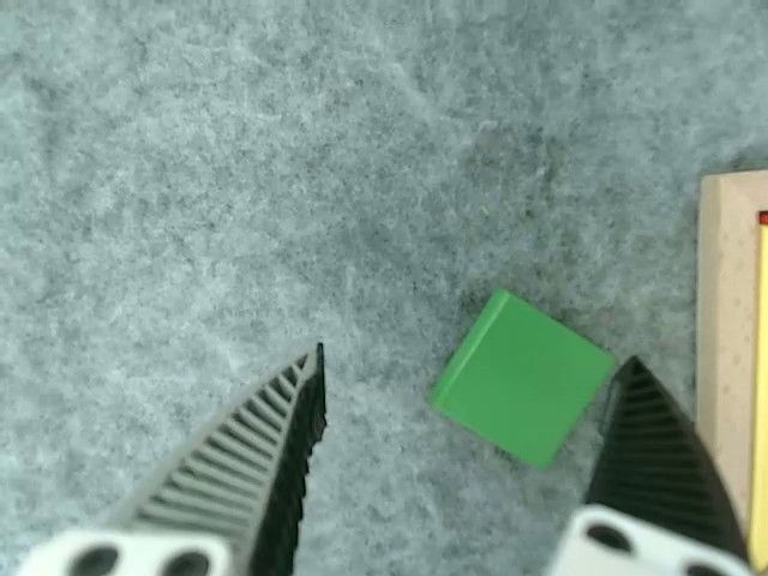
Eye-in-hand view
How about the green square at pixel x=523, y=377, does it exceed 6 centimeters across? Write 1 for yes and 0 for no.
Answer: 0
